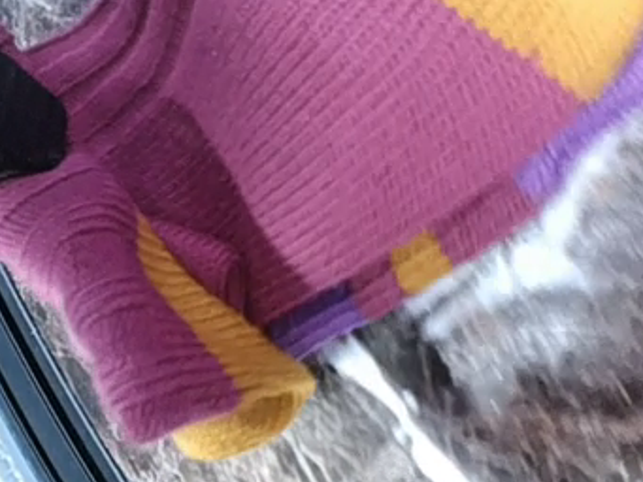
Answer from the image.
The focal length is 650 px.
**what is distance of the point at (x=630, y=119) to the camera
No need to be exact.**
78 millimetres.

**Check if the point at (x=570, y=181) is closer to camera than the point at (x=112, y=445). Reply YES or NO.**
YES.

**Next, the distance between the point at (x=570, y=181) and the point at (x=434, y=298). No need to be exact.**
29 millimetres.

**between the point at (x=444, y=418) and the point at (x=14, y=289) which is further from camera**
The point at (x=14, y=289).

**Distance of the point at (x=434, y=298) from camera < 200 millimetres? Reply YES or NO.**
YES.

